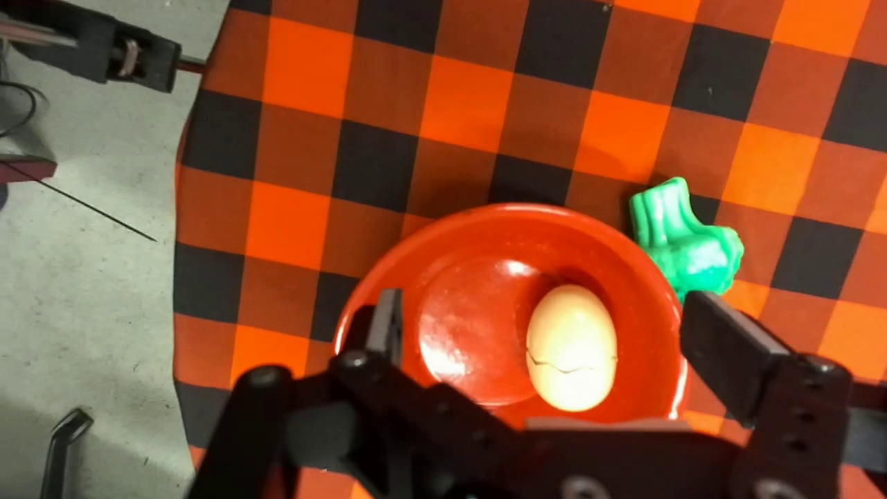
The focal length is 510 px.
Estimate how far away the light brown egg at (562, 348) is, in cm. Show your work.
Physical span ≈ 4.3 cm
Endpoints: (526, 348), (616, 348)
Span in pixels = 616 − 526 = 90 px
Depth = focal length × physical span / span in pixels = 510 × 4.3 / 90 = 24.4 cm
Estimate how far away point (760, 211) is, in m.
0.271
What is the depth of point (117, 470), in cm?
113.5
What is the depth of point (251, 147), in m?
0.263
